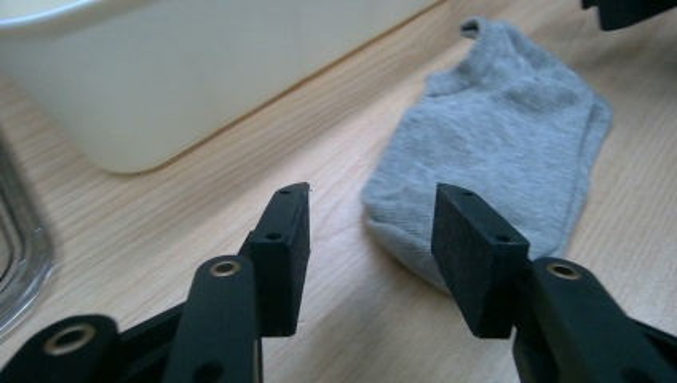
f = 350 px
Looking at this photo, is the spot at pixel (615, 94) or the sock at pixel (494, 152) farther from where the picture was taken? The spot at pixel (615, 94) is further away.
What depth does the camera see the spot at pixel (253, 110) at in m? 0.187 m from the camera.
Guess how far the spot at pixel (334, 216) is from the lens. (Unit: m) Its depth is about 0.148 m.
